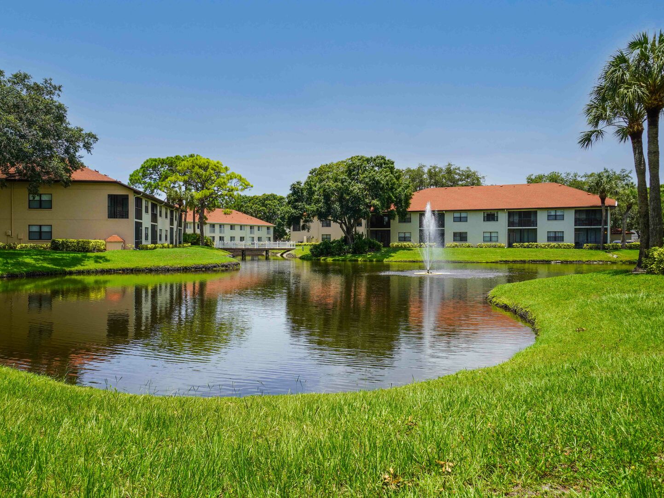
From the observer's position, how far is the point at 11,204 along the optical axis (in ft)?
146

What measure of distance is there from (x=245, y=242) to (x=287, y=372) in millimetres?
70329

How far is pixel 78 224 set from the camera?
45402 mm

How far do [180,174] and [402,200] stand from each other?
95.2ft

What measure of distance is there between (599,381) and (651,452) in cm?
211

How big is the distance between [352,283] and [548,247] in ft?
137

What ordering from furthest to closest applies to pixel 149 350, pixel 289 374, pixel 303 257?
pixel 303 257 > pixel 149 350 > pixel 289 374

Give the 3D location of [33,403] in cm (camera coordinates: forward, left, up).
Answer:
(572, 354, -183)

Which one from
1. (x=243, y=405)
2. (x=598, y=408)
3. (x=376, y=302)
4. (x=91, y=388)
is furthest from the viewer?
(x=376, y=302)

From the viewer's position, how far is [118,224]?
45895 millimetres

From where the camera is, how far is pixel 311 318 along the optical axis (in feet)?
53.1

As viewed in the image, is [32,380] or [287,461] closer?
[287,461]

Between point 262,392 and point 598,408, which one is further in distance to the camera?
point 262,392

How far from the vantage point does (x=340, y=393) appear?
7.25 metres

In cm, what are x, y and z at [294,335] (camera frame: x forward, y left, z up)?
(1335, 103, -239)

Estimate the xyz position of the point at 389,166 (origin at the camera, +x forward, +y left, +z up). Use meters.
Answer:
(61.77, -7.39, 10.57)

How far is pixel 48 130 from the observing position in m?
36.2

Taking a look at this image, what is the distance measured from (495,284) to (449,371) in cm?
1878

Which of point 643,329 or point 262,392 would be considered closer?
point 262,392

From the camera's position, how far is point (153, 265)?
37.7 m

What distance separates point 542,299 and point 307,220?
46869 mm

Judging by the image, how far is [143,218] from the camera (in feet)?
165

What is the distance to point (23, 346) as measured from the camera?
1155cm
